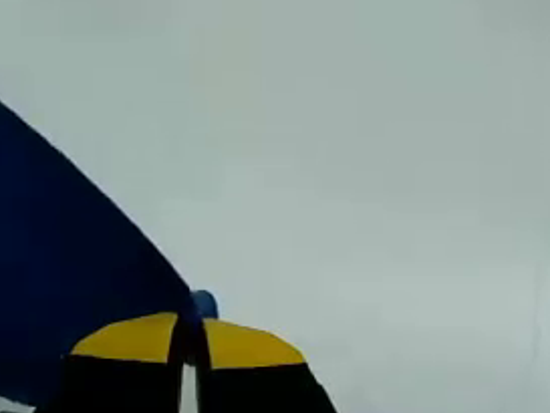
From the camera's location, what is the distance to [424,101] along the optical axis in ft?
0.85

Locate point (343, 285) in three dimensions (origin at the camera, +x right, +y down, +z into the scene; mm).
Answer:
(34, 39, 204)

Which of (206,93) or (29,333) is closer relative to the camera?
(29,333)

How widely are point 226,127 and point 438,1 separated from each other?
0.753ft

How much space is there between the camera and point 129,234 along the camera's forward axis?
155mm

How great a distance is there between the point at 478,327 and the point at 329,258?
129 mm

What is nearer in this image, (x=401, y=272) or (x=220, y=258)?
(x=220, y=258)

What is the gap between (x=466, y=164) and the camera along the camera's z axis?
26.7cm

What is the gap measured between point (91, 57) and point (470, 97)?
258mm

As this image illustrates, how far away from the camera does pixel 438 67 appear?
10.85 inches

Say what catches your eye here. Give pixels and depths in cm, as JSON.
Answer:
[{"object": "white tabletop", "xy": [279, 3], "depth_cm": 22.1}]

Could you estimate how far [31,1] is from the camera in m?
0.16

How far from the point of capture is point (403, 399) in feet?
0.69

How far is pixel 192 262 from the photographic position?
0.17 m

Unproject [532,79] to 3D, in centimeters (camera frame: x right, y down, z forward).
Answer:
(26.1, -10.5, 35.1)

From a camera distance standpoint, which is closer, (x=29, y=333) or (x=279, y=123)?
(x=29, y=333)

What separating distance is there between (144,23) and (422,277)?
199mm

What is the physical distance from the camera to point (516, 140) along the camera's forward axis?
1.013ft
